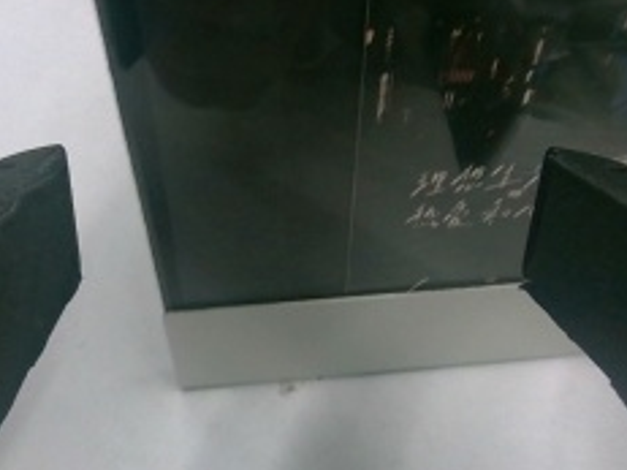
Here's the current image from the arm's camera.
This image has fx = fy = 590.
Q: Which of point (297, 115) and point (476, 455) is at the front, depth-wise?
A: Point (297, 115) is closer to the camera.
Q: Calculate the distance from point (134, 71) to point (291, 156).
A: Straight line: 3 cm.
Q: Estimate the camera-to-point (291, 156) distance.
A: The camera is 9 cm from point (291, 156).
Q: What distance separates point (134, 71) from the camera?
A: Roughly 8 cm from the viewpoint.
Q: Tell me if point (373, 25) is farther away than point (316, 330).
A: No.
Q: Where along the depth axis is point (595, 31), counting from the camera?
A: Depth: 9 cm.
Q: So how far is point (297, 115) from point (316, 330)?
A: 5 cm
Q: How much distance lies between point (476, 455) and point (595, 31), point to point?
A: roughly 9 cm
